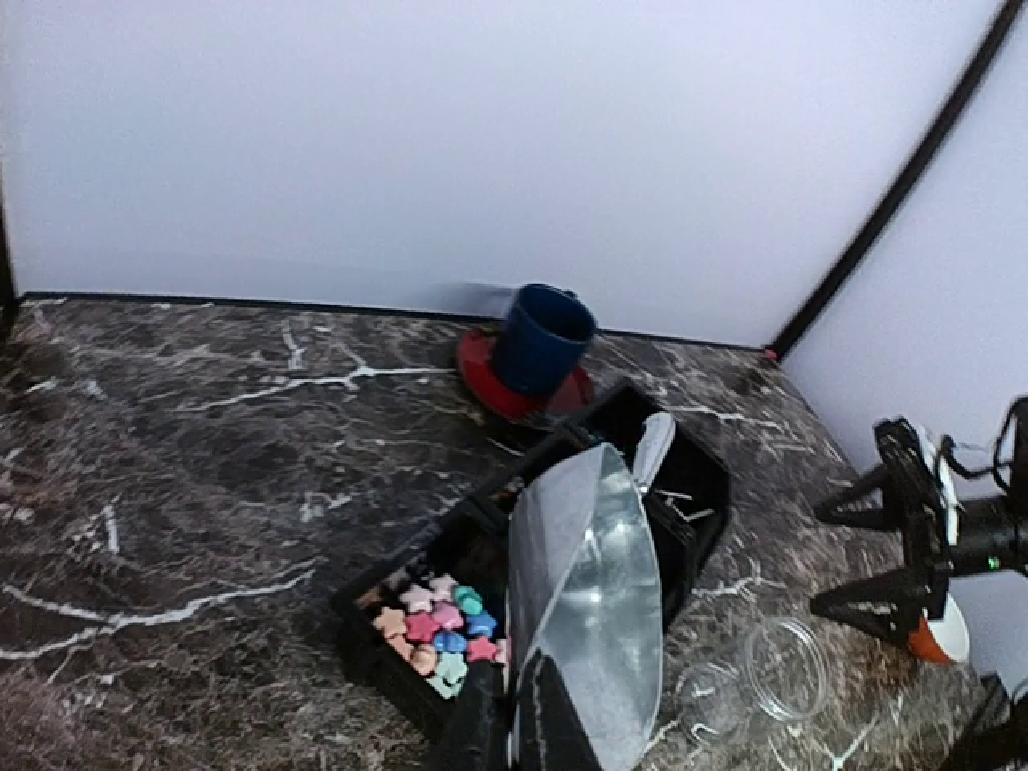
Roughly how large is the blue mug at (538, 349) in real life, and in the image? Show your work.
True size ≈ 11.8 cm
Edges: (519, 394), (565, 291)
Apparent size = sqrt((565 - 519)^2 + (394 - 291)^2) = 113 px
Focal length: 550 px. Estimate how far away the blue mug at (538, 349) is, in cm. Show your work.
Distance from the camera = focal length * true size / apparent size = 550 * 11.8 / 113 = 57.4 cm
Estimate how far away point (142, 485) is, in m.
0.34
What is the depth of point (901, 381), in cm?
76.3
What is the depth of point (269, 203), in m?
0.47
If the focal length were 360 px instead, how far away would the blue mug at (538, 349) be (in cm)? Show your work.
Distance from the camera = focal length * true size / apparent size = 360 * 11.8 / 113 = 37.6 cm
